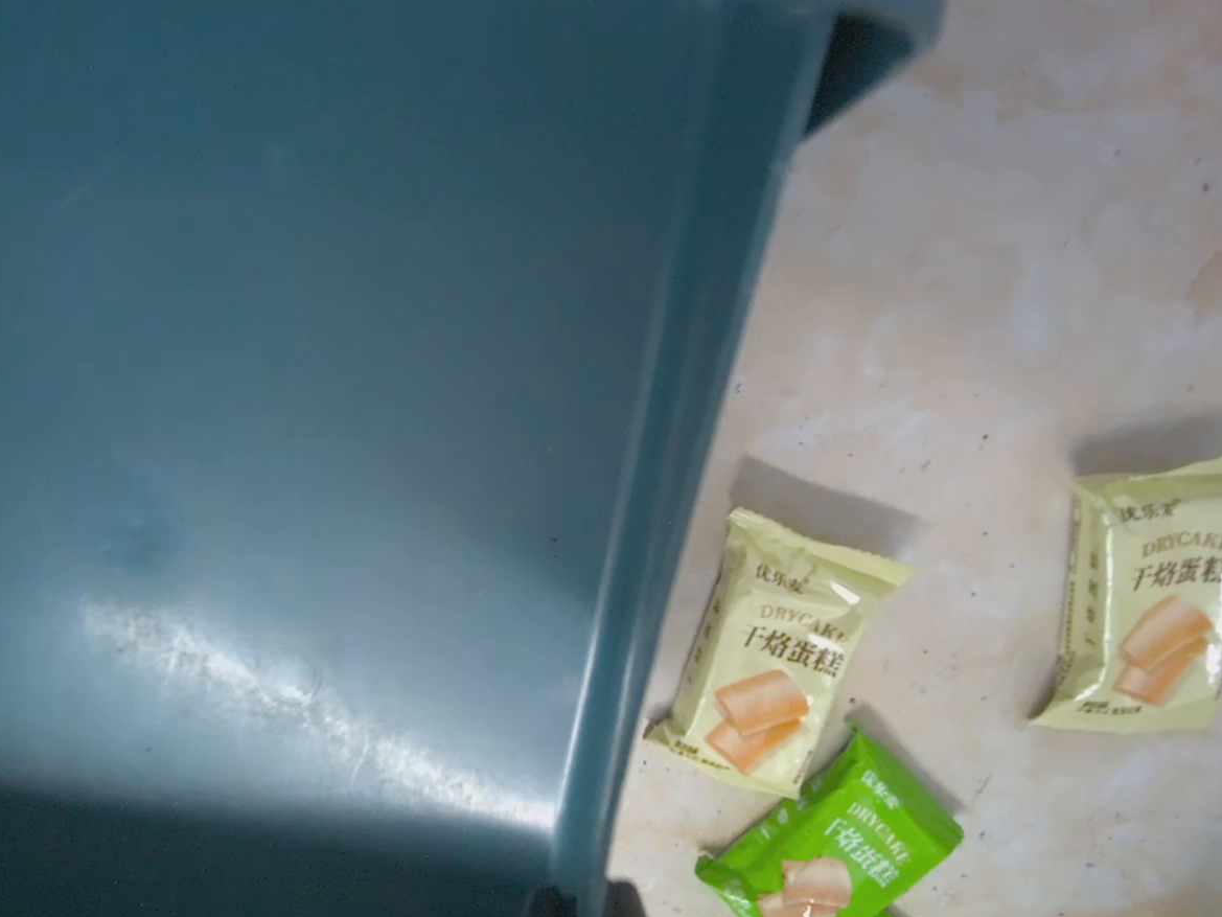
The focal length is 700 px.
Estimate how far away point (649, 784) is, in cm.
24.1
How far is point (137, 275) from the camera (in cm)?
11.0
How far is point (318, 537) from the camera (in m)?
0.12
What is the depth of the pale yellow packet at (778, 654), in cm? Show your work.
True size ≈ 7.7 cm
Edge pixels: (730, 782), (821, 543)
Size in the image = sqrt((821 - 730)^2 + (782 - 543)^2) = 256 px
Distance from the camera = focal length * true size / size in the image = 700 * 7.7 / 256 = 21.1 cm
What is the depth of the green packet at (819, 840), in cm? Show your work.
True size ≈ 4.5 cm
Edge pixels: (787, 802), (880, 912)
Size in the image = sqrt((880 - 787)^2 + (912 - 802)^2) = 144 px
Distance from the camera = focal length * true size / size in the image = 700 * 4.5 / 144 = 21.9 cm
